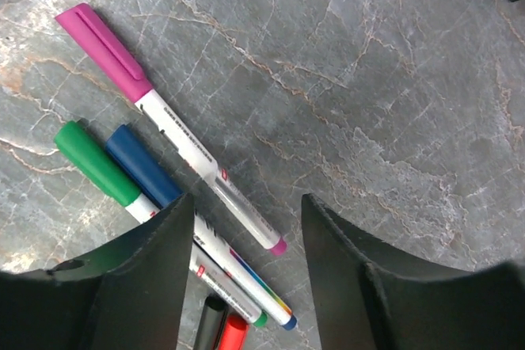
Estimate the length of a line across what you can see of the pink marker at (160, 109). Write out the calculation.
Real size ≈ 13.7 cm
Endpoints: (69, 9), (286, 247)
Size in the image = sqrt((286 - 69)^2 + (247 - 9)^2) = 322 px
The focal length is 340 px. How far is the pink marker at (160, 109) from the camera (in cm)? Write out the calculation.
Depth = focal length * real size / size in the image = 340 * 13.7 / 322 = 14.5 cm
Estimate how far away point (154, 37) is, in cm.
13.8
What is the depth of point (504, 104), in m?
0.173
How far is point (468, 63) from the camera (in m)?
0.163
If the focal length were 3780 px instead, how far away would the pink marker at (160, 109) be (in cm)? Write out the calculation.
Depth = focal length * real size / size in the image = 3780 * 13.7 / 322 = 160.8 cm
